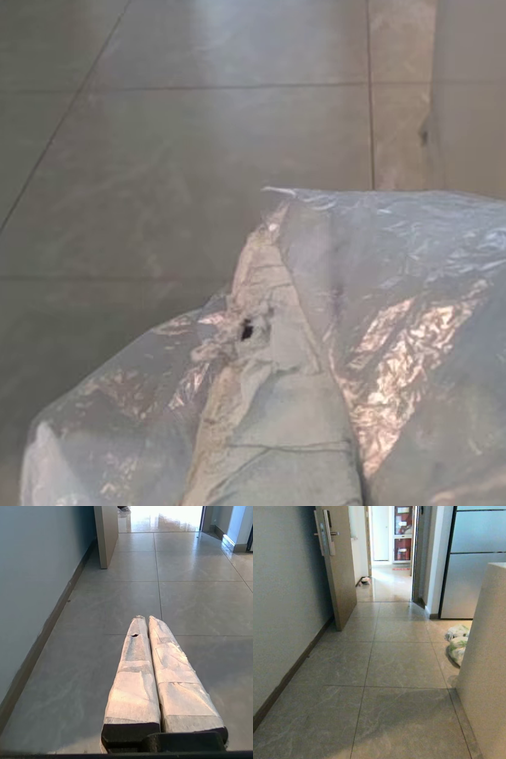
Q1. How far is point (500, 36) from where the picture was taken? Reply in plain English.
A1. Looking through the camera, point (500, 36) is about 1.6 feet away.

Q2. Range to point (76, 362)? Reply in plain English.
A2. Relative to the camera, point (76, 362) sits at a depth of 3.4 feet.

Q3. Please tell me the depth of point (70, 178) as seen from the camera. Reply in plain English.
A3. From the lens, point (70, 178) is about 4.6 feet away.

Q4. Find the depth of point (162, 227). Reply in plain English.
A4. Point (162, 227) is at a depth of 4.2 feet.

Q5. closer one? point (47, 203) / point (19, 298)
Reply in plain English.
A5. Of point (47, 203) and point (19, 298), the lower depth value goes to point (19, 298).

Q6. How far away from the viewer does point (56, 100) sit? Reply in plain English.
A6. From where the picture was taken, point (56, 100) is about 5.4 feet away.

